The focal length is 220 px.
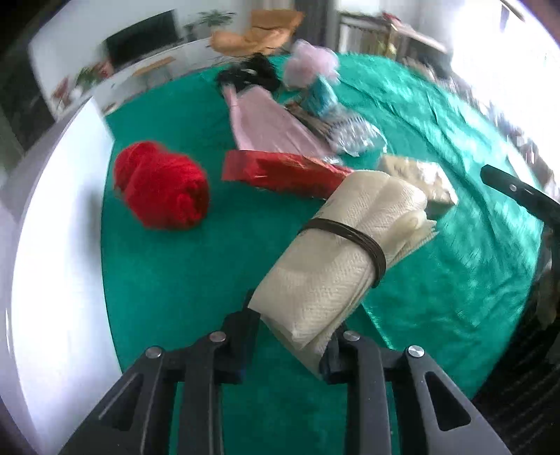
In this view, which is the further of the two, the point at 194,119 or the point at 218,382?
the point at 194,119

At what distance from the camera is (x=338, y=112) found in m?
0.19

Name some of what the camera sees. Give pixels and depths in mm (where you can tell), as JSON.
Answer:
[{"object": "red foil packet", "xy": [284, 173], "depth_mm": 138}, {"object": "beige packet", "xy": [419, 179], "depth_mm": 145}, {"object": "crinkly clear wrap", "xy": [357, 134]}, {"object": "green cloth", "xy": [195, 280], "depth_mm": 134}, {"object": "pink sheet", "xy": [266, 122], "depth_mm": 198}, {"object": "dark band", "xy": [353, 238]}]

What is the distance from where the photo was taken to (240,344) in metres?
0.07

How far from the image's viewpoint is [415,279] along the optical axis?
134 millimetres

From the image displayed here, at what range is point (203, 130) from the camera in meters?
0.22

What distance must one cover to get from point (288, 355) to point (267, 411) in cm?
3.8

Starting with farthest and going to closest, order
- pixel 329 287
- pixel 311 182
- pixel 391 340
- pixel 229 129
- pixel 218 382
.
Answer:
pixel 229 129
pixel 311 182
pixel 391 340
pixel 329 287
pixel 218 382

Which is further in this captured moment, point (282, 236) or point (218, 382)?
point (282, 236)

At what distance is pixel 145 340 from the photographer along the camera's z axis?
4.43 inches

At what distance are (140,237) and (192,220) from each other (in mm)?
53

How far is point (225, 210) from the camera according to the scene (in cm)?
16.1

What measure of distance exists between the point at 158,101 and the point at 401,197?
0.42m

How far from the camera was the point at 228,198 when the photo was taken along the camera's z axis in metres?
0.17

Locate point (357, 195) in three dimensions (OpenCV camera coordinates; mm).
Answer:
(36, -22, 99)

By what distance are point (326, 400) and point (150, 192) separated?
0.17m

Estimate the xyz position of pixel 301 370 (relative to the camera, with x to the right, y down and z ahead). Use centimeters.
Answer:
(1.1, 7.4, 10.8)

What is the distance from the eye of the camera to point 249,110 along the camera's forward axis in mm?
209
